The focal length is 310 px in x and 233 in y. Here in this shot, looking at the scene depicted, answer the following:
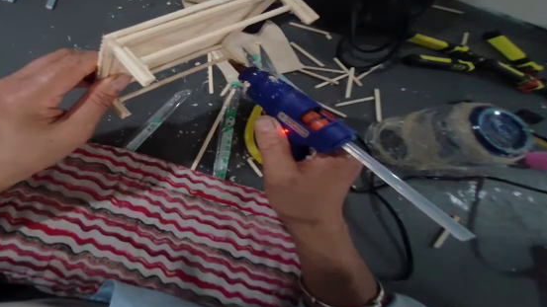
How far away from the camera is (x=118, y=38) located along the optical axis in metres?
0.134

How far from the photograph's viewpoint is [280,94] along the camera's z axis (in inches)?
9.50

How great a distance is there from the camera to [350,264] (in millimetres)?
313

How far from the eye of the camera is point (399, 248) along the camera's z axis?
0.468 metres

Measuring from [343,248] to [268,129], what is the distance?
13.7 cm

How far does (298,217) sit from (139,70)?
192 mm

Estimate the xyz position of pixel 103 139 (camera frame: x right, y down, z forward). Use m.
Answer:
(-0.169, -0.014, 0.299)

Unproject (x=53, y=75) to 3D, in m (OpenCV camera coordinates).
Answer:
(-0.118, -0.057, 0.144)

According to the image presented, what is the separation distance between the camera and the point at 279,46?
0.433m

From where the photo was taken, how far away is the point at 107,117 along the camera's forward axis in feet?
0.987

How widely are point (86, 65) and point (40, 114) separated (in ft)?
0.158

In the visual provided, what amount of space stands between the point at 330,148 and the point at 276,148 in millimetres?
35

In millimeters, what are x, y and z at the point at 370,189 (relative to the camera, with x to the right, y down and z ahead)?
(102, 52, 463)

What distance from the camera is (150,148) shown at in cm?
31.8

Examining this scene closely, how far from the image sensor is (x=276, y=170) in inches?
9.99

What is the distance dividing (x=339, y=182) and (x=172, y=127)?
0.562 feet

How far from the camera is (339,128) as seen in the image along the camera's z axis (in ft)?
0.760
